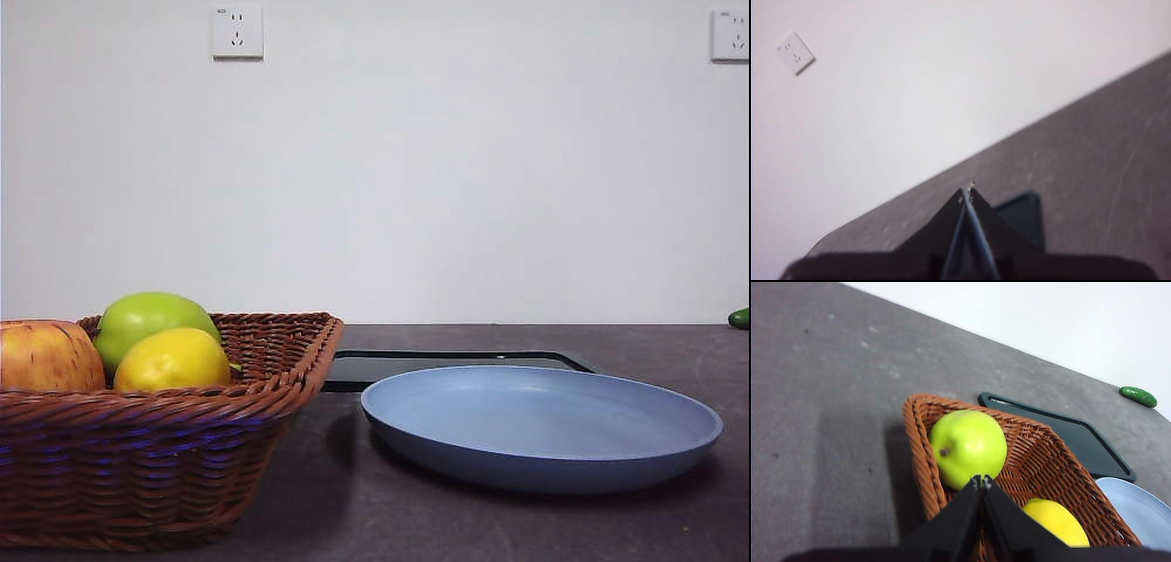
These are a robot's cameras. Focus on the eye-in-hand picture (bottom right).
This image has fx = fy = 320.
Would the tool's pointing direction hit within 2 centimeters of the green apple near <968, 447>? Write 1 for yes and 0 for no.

0

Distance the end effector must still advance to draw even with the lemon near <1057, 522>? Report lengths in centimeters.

8.8 centimeters

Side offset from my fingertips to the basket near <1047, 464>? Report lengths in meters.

right by 0.077 meters

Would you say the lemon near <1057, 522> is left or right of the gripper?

right

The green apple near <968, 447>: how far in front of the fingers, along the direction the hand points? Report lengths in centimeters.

12.2 centimeters

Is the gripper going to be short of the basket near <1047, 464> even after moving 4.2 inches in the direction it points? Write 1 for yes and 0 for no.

1

